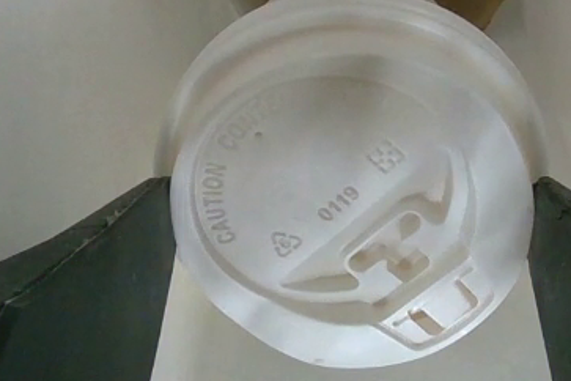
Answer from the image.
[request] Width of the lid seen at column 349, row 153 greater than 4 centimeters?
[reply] yes
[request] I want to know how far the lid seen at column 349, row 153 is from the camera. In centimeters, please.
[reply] That's 13.4 centimeters.
